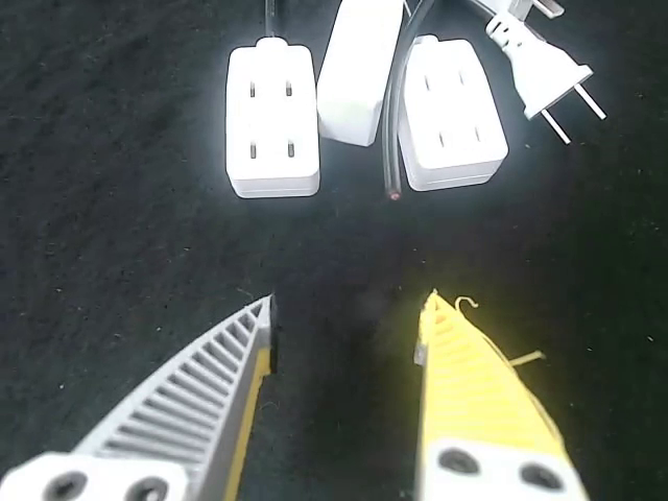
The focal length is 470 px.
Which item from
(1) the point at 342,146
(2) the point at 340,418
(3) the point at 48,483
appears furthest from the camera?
(1) the point at 342,146

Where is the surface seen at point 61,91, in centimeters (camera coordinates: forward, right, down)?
(17.6, -9.6, -5.6)

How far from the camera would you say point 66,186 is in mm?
168

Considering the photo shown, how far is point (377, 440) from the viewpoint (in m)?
0.150

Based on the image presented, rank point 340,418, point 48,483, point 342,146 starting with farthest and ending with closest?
point 342,146 > point 340,418 > point 48,483

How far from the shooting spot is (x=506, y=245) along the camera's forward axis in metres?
0.166

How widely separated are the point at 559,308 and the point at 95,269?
0.157m

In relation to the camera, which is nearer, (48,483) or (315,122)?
(48,483)

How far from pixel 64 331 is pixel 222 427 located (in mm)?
99

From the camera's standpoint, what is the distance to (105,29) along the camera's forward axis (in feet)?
0.598

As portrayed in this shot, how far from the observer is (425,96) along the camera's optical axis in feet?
0.511

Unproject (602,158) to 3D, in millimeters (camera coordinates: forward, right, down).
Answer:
(174, 103, -31)

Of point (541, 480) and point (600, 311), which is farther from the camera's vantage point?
point (600, 311)

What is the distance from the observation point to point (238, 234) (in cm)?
16.5

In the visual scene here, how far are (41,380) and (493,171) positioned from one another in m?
0.162

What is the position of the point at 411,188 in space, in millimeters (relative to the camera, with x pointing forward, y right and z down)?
(170, 32, -20)

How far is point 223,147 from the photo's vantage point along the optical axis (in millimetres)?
172

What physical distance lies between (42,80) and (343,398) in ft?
0.517

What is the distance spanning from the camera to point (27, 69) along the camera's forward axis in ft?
0.581

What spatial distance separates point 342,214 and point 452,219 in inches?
1.53

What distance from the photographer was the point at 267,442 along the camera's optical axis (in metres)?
0.149

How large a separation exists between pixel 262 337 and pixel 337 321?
5.0 cm

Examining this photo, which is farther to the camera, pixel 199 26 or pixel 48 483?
pixel 199 26
